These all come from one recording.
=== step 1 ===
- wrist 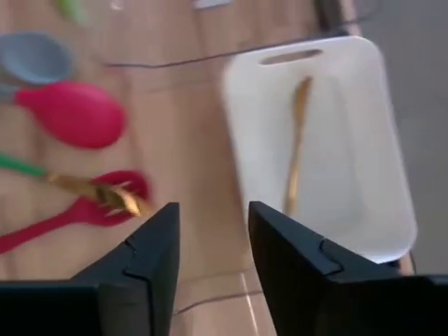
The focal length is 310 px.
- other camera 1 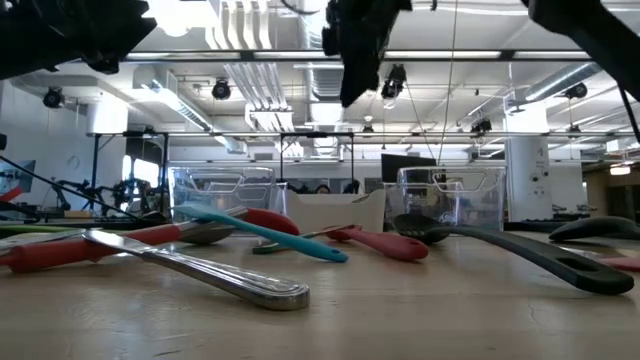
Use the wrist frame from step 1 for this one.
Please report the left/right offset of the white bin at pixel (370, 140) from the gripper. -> Right: 168 mm.
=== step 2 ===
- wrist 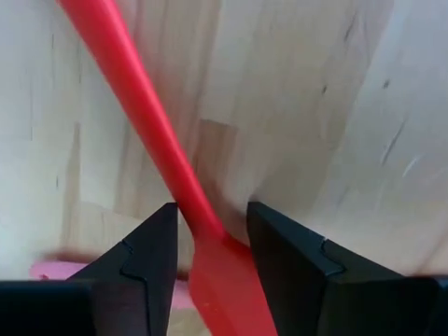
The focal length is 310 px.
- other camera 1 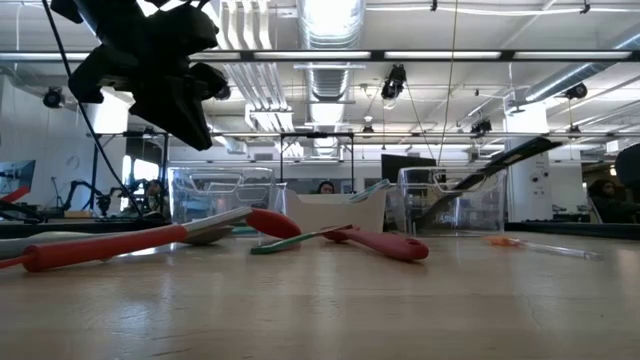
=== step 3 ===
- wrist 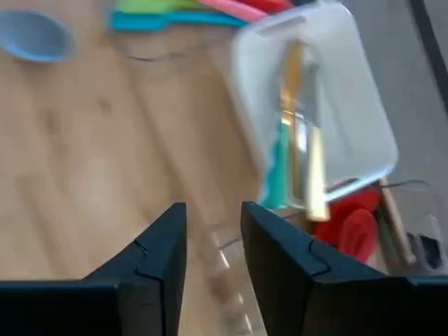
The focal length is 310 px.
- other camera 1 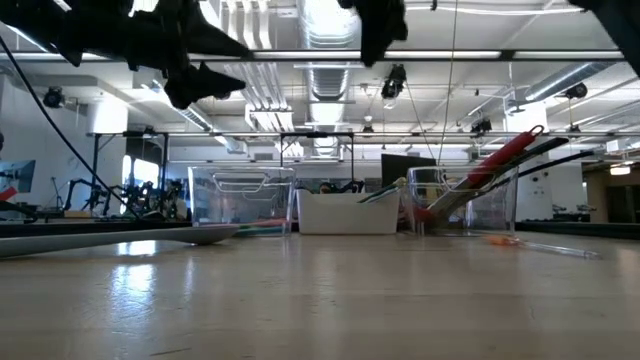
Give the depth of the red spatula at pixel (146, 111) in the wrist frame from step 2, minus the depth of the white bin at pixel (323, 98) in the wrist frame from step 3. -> -310 mm.
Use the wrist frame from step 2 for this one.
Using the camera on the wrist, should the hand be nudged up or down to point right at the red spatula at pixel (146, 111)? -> Up.
